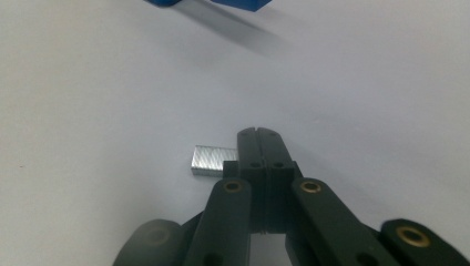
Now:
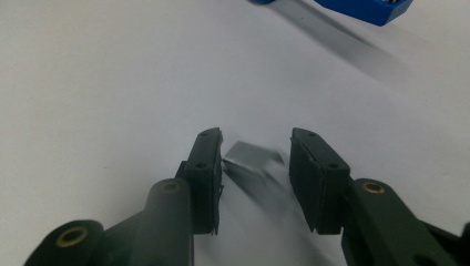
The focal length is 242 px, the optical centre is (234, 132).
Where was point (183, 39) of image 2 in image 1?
[95, 45]
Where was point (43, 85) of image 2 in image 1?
out of view
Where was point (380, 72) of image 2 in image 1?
[268, 50]
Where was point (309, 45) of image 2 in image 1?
[209, 36]
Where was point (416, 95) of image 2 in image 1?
[295, 64]
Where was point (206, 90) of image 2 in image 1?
[119, 86]
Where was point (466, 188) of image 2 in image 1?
[330, 126]
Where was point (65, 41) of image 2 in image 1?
out of view
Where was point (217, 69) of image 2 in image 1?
[128, 67]
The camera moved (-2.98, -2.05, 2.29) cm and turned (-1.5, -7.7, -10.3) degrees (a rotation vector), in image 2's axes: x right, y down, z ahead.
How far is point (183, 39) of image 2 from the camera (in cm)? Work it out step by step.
Same point in image 1: (95, 45)
Lens distortion: small
Without the rotation = (95, 45) rotated by (1.5, 7.7, 10.3) degrees = (151, 24)
Parallax in x = 151 − 183 = -32 px
Pixels from centre = 151 − 234 = -83 px
Depth = (focal length × move right − pixels from centre × move ahead) ÷ parallax = (242 × (-2.98) − (-83) × 2.29) ÷ (-32) = (-721.16 − (-190.07)) ÷ (-32) = -531.09 ÷ (-32) = 16.6 cm
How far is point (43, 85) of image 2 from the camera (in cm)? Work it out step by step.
Same point in image 1: out of view, so can't triangulate
Depth ≈ 14.0 cm
